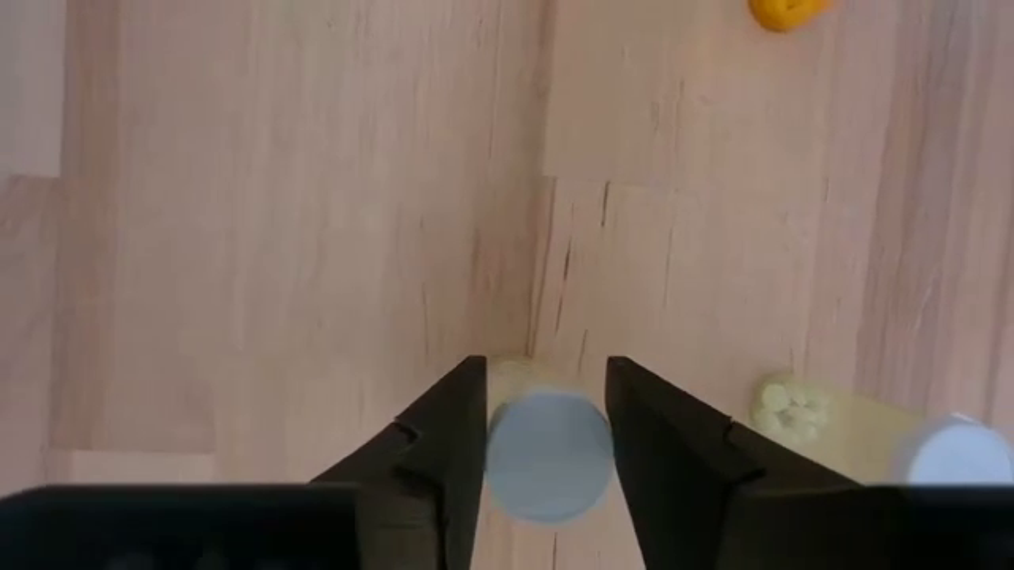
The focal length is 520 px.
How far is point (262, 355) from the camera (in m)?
0.149
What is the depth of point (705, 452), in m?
0.066
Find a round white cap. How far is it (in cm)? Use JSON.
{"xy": [548, 456], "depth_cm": 9.7}
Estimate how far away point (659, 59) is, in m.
0.158
